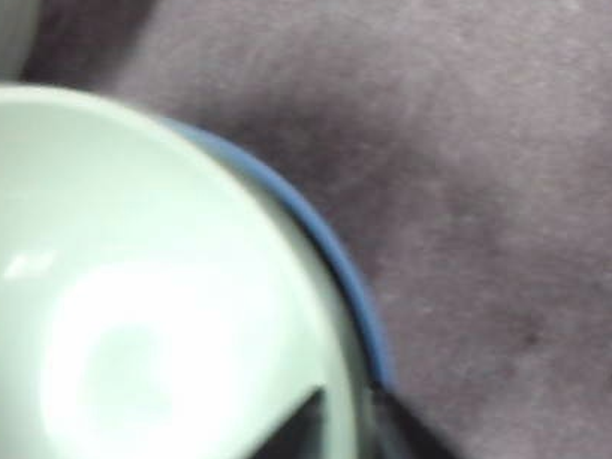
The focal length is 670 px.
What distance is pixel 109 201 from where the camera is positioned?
0.596ft

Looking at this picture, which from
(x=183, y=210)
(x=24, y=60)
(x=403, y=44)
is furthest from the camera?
(x=24, y=60)

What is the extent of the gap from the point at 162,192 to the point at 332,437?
3.23 inches

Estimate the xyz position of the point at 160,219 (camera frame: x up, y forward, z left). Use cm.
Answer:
(0.3, 18.2, 3.8)

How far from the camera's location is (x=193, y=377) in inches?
7.24

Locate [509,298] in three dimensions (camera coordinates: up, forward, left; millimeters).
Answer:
(-19, 186, -57)

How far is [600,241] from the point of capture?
18.1 centimetres

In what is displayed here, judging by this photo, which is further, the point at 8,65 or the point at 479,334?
the point at 8,65

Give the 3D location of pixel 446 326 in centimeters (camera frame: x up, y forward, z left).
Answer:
(-2.8, 19.0, -4.0)

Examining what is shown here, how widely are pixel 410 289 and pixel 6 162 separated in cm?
11.1

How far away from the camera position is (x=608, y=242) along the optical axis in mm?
181

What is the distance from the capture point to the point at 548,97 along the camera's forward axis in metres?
0.19

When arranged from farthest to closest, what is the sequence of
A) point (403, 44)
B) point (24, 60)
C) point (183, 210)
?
point (24, 60), point (403, 44), point (183, 210)

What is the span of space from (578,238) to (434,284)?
42mm

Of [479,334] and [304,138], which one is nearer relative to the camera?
[479,334]

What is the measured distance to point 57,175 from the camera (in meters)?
0.18

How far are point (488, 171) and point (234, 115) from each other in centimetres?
8.2

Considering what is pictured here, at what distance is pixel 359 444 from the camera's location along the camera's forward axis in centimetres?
13.1

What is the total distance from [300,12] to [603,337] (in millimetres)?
134

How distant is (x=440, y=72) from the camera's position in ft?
0.66

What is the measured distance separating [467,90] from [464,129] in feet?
0.04

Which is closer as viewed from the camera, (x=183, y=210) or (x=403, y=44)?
(x=183, y=210)

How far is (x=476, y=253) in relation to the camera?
191mm
